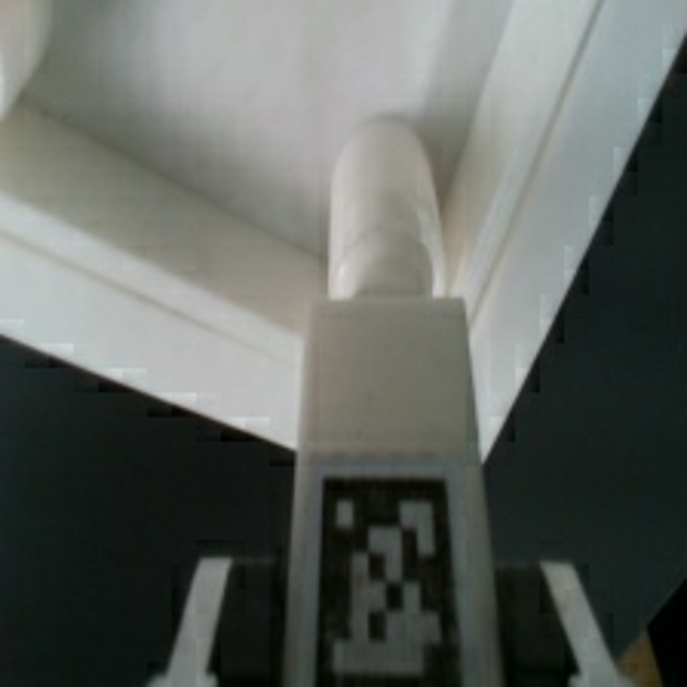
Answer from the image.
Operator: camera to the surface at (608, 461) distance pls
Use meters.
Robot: approximately 0.204 m
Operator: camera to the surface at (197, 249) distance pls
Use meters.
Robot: approximately 0.141 m
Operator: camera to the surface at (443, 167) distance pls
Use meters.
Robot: approximately 0.148 m
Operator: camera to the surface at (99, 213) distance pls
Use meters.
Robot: approximately 0.133 m
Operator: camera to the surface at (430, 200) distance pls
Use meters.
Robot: approximately 0.126 m
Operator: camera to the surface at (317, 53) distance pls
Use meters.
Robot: approximately 0.134 m
